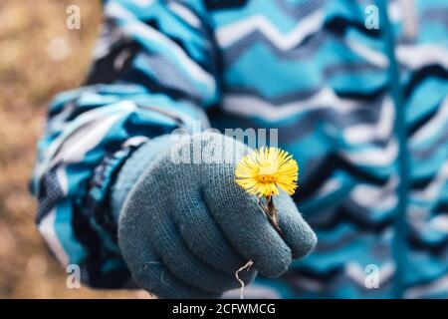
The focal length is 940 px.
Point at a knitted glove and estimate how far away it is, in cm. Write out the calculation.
Position in the image: (199, 219)
Opposite edges: (115, 185), (299, 257)
Size in pixels = sqrt((299 - 115)**2 + (257 - 185)**2) = 198 px
Actual size ~ 9.5 cm
Depth = focal length * actual size / size in pixels = 940 * 9.5 / 198 = 45.1 cm
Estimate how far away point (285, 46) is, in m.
0.58
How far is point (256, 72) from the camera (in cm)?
58.8
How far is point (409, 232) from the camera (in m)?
0.61
